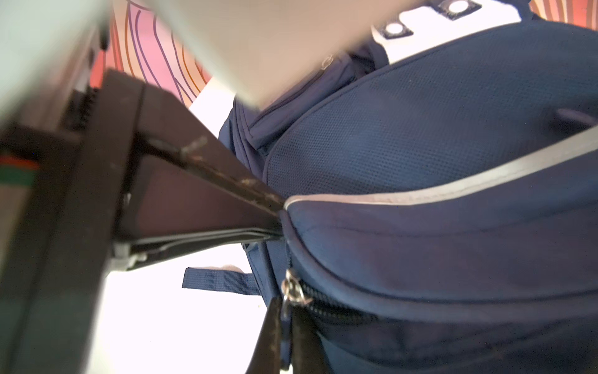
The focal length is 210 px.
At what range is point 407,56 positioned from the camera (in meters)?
0.148

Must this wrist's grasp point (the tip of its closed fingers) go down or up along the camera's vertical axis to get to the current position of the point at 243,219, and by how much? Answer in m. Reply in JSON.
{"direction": "up", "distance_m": 0.037}

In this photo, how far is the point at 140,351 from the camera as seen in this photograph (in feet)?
0.906

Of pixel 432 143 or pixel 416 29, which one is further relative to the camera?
pixel 416 29

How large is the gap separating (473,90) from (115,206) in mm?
157

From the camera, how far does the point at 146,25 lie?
1.208 ft

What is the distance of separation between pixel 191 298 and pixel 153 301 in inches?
2.47

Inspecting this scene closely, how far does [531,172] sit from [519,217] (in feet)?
0.056

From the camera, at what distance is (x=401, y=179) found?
0.091 metres

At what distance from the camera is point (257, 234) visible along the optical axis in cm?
9.5

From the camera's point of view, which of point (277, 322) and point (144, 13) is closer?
point (277, 322)

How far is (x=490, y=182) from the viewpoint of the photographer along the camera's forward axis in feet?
0.250

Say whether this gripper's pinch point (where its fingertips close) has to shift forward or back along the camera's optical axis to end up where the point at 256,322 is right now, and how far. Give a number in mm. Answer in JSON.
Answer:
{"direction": "forward", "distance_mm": 153}

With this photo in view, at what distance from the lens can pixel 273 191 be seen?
0.101 meters

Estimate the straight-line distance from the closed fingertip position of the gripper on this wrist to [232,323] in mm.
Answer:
204

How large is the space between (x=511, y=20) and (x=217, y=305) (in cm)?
36.9

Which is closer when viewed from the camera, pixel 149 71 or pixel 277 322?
pixel 277 322

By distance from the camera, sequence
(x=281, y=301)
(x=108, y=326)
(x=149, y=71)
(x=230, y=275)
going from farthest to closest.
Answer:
(x=149, y=71), (x=108, y=326), (x=230, y=275), (x=281, y=301)

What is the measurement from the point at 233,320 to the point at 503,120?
0.293 meters

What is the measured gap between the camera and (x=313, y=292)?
81mm

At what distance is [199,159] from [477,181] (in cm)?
10.4

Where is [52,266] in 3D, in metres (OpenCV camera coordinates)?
(-0.048, 0.016, 0.043)

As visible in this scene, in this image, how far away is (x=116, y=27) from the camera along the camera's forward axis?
339 millimetres

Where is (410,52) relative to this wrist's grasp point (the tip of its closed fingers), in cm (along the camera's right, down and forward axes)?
(9.0, -14.1, 5.7)

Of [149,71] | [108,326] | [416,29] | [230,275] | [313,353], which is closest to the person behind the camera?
[313,353]

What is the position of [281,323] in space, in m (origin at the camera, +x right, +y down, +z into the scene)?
(-0.002, 0.046, 0.075)

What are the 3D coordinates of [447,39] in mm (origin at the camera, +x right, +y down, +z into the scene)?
(121, -103, 158)
